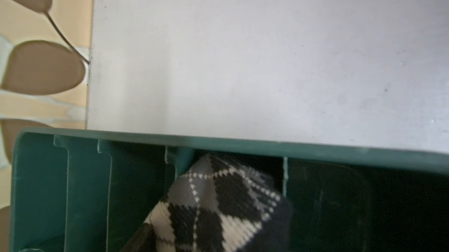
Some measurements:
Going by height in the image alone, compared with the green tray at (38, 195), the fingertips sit lower.
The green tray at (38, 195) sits 17 cm from the camera.
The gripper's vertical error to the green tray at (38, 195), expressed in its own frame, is 4 cm down.
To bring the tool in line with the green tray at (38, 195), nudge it left.
